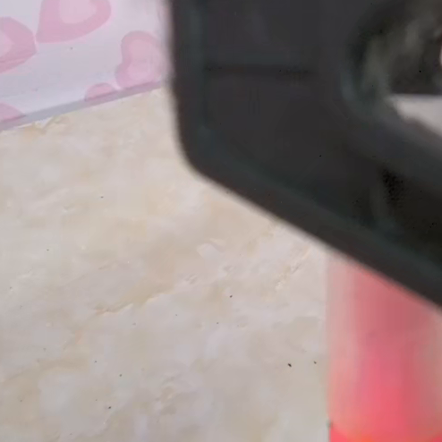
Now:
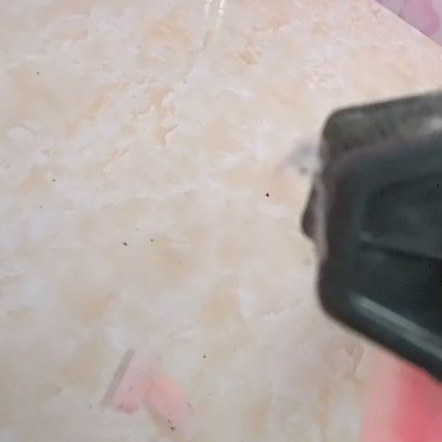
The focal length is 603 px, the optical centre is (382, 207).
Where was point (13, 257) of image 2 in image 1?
[190, 372]
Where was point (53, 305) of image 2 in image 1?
[219, 426]
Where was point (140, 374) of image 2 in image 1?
out of view
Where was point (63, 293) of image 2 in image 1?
[229, 413]
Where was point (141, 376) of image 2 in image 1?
out of view
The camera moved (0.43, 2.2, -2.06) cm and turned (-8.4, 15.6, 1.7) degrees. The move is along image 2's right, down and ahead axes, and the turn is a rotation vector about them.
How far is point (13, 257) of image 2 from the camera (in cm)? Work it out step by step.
Match in image 1: (190, 372)
Lens distortion: small, but non-square pixels can throw off triangulation
Estimated depth ≈ 37.7 cm
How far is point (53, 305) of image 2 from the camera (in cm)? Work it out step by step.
Match in image 1: (219, 426)
Lens distortion: small, but non-square pixels can throw off triangulation
Estimated depth ≈ 36.5 cm
